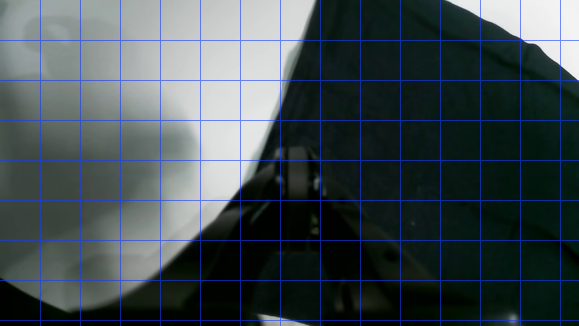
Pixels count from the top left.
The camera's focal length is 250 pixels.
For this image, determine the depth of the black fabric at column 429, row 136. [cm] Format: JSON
{"answer_cm": 22.9}

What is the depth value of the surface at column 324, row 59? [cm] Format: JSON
{"answer_cm": 22.3}

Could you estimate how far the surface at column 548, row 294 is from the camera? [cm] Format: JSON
{"answer_cm": 22.1}

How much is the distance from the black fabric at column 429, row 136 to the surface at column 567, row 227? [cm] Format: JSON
{"answer_cm": 16.4}

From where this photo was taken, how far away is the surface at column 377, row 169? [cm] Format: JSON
{"answer_cm": 21.9}

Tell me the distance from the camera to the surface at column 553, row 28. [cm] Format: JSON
{"answer_cm": 25.9}

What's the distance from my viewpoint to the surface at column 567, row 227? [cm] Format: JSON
{"answer_cm": 23.3}

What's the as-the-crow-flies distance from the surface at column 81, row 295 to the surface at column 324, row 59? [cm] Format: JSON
{"answer_cm": 26.8}

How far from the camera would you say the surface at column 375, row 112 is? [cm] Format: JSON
{"answer_cm": 22.3}

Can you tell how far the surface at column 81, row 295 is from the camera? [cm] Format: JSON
{"answer_cm": 17.5}

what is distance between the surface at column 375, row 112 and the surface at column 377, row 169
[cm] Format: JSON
{"answer_cm": 5.1}

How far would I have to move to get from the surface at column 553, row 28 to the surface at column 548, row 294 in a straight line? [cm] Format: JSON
{"answer_cm": 27.4}

